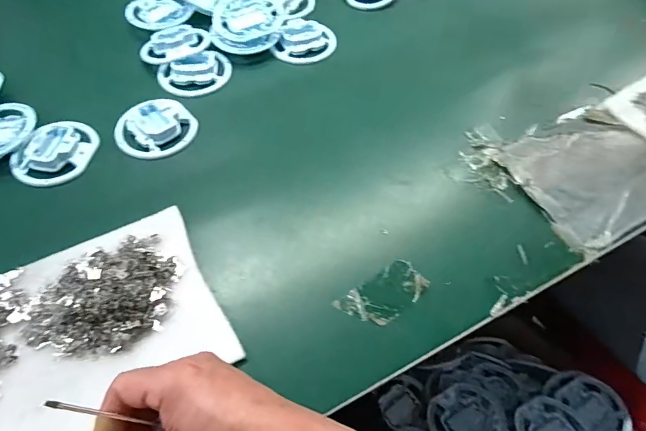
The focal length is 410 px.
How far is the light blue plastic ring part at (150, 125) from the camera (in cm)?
53.6
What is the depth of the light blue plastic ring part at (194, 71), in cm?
57.9
